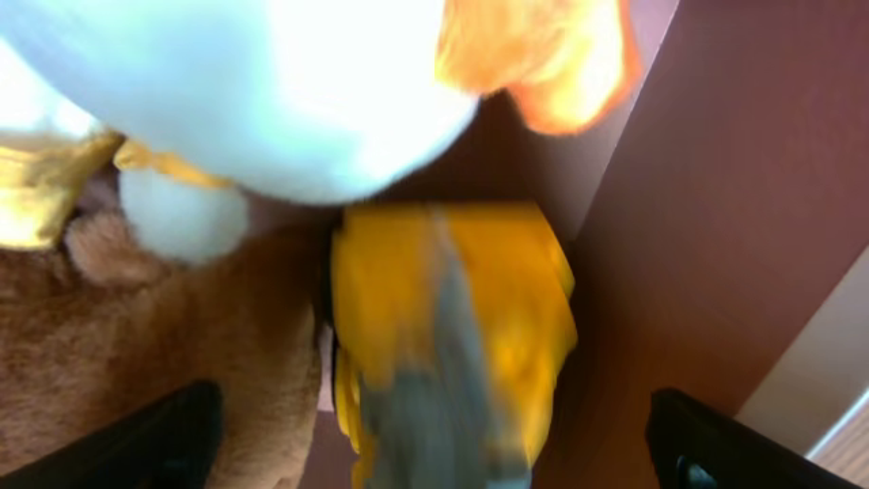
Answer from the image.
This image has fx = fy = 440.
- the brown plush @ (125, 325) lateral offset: left by 7 cm
